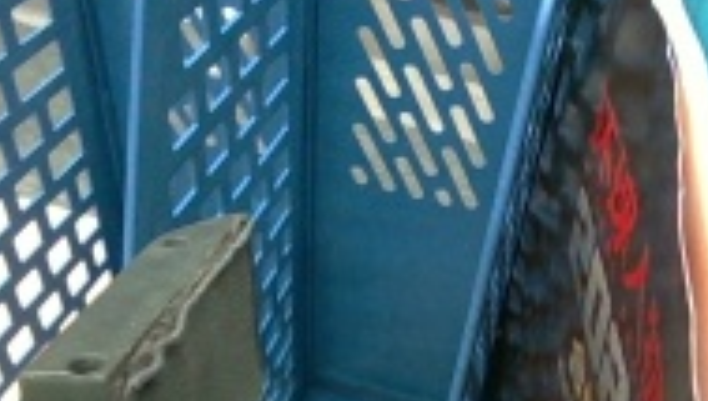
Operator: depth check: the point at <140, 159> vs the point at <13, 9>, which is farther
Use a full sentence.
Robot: Of the point at <140, 159> and the point at <13, 9>, the more remote from the camera is the point at <13, 9>.
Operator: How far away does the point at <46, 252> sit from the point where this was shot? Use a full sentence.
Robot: The distance from the camera to the point at <46, 252> is 31.3 centimeters.
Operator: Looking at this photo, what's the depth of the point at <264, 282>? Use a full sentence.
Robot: The point at <264, 282> has a depth from the camera of 29.7 centimeters.
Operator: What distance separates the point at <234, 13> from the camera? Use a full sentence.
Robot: The point at <234, 13> has a depth from the camera of 22.2 centimeters.
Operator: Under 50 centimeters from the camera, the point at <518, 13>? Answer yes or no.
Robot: yes
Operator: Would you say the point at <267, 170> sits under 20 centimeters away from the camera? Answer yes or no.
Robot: no
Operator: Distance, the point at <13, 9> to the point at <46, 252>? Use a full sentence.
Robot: The point at <46, 252> lies at a distance from the point at <13, 9> of about 9.1 centimeters.
